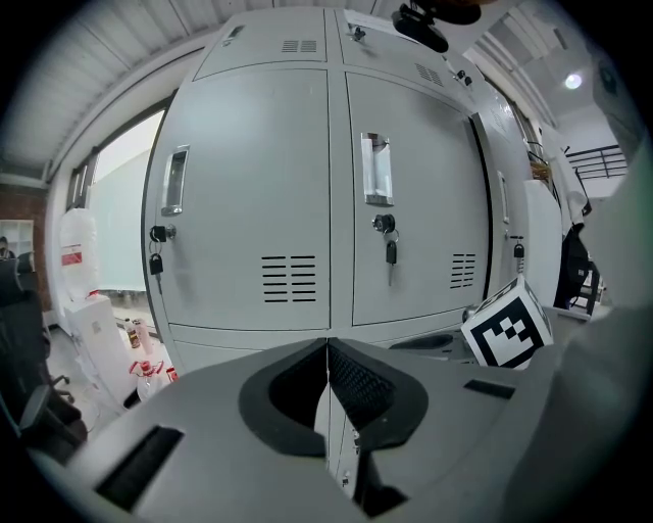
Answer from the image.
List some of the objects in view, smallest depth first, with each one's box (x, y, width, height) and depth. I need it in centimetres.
1. silver key: [386, 241, 11, 45], 16.5 cm
2. gray metal locker: [157, 69, 173, 261], 17.0 cm
3. gray metal locker: [347, 74, 142, 251], 18.9 cm

